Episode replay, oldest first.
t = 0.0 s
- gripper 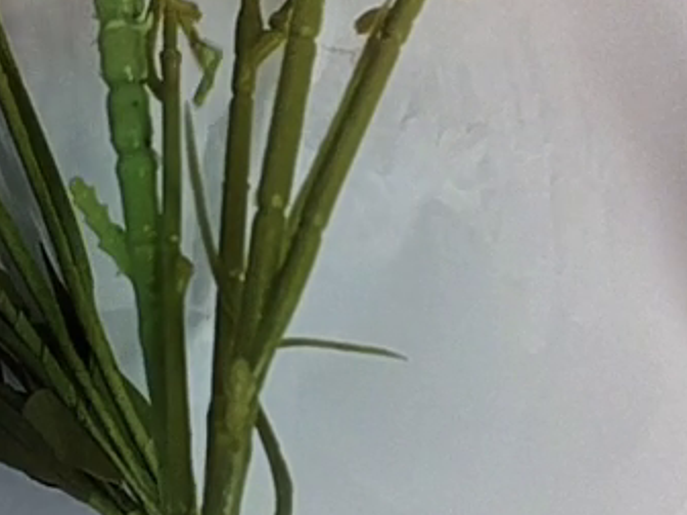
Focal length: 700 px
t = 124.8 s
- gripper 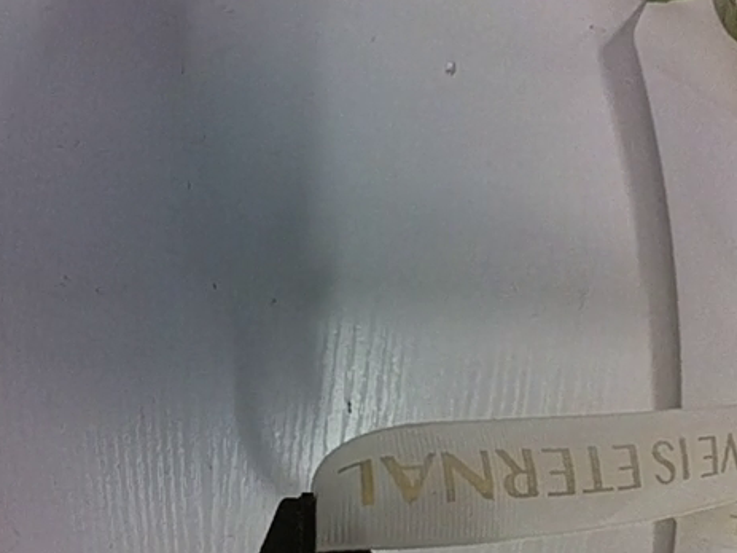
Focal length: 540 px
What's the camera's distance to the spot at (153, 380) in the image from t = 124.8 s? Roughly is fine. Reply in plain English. Its depth is about 0.15 m.
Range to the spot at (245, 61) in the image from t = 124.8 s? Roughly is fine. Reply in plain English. 0.15 m from the camera.
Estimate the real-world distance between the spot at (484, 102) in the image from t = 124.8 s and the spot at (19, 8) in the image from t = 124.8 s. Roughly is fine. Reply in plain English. Around 0.15 m.
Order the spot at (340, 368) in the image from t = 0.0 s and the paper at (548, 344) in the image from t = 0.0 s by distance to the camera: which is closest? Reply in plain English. The spot at (340, 368) in the image from t = 0.0 s is nearer.
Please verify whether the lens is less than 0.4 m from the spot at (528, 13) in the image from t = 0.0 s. Yes
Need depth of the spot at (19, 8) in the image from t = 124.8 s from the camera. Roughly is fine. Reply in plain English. It's 0.13 m away.
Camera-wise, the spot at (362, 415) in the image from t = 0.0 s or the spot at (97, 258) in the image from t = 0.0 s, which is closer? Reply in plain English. The nearer one is the spot at (97, 258) in the image from t = 0.0 s.
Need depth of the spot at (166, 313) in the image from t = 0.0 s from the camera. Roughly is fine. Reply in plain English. About 0.10 m.
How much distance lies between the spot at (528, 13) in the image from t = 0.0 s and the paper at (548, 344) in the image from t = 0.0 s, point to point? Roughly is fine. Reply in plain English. They're about 0.10 m apart.
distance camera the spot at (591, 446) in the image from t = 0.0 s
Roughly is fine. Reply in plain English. The spot at (591, 446) in the image from t = 0.0 s sits about 0.19 m away.
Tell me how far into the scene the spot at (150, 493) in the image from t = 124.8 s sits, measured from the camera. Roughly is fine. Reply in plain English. Estimated at 0.15 m.
